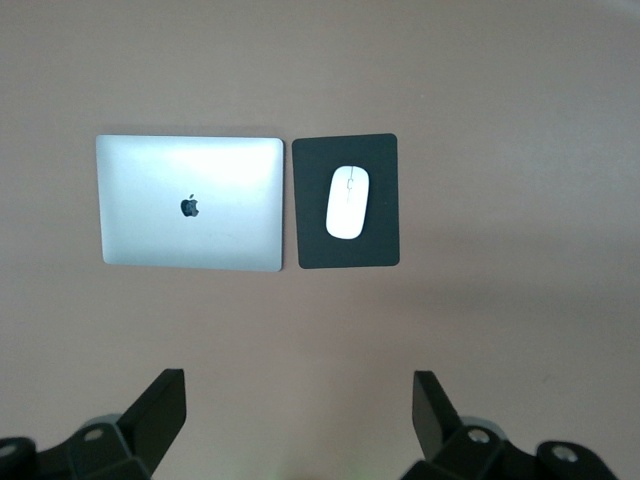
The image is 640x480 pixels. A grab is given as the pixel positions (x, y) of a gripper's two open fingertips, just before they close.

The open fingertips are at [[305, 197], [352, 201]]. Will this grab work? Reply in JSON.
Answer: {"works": false, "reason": "finger_hits_object"}

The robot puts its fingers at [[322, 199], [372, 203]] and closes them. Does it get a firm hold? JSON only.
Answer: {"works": true}

